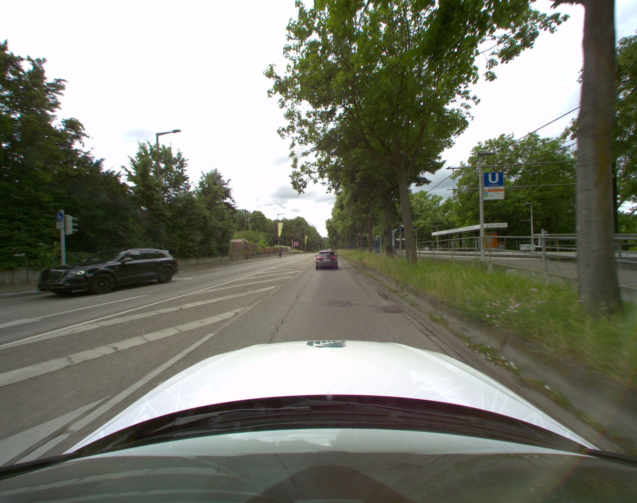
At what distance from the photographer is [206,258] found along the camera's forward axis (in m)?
26.5

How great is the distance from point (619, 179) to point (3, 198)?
33204mm

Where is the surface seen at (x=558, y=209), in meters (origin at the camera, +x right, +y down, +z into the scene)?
(24.12, -4.11, 24.37)

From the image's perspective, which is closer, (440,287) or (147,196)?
(440,287)

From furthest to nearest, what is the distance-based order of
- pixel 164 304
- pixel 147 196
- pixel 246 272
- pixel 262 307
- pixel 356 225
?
1. pixel 356 225
2. pixel 147 196
3. pixel 246 272
4. pixel 164 304
5. pixel 262 307

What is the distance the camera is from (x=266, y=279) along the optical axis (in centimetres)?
1245

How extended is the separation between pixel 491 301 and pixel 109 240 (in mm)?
18979

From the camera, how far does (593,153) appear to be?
3.35 m

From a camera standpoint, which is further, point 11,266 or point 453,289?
point 11,266

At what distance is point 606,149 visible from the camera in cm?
334

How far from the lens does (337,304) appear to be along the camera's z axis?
22.0ft

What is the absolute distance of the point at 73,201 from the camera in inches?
482

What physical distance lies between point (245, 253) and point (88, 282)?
102 ft

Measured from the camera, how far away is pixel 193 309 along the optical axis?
6076mm

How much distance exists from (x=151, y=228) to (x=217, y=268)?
592 centimetres

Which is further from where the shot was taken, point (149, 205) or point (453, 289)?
point (149, 205)

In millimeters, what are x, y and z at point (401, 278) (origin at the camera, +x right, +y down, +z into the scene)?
(2742, 973, 8299)

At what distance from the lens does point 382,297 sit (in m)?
7.69

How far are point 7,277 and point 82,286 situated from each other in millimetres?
4847

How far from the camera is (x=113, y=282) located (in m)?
9.40

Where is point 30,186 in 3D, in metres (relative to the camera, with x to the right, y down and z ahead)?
(-12.60, -2.71, 10.27)

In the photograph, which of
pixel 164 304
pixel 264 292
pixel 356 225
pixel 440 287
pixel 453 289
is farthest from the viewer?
pixel 356 225

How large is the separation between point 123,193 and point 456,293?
735 inches
